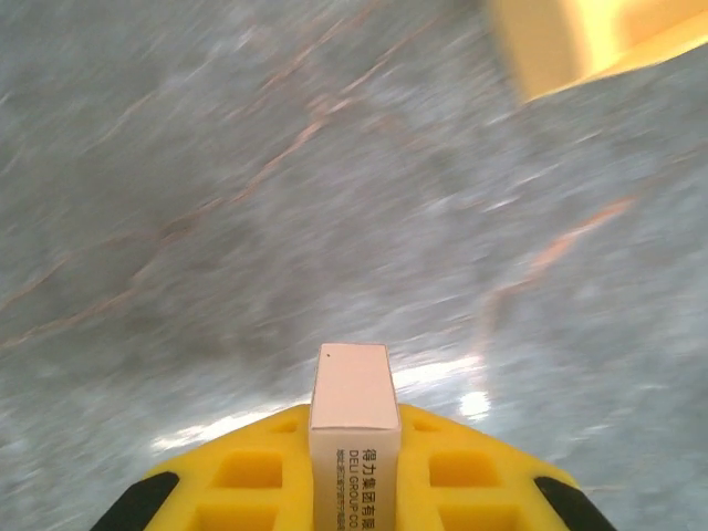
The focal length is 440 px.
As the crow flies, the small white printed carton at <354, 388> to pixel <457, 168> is eleven centimetres.
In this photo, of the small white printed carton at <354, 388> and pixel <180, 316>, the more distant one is pixel <180, 316>.
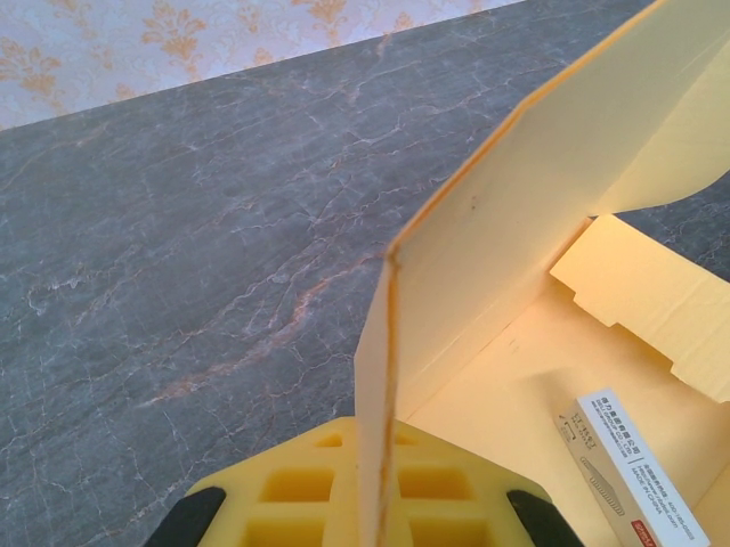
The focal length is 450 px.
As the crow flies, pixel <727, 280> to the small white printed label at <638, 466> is thirteen centimetres.
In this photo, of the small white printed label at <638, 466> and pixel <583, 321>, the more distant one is pixel <583, 321>.
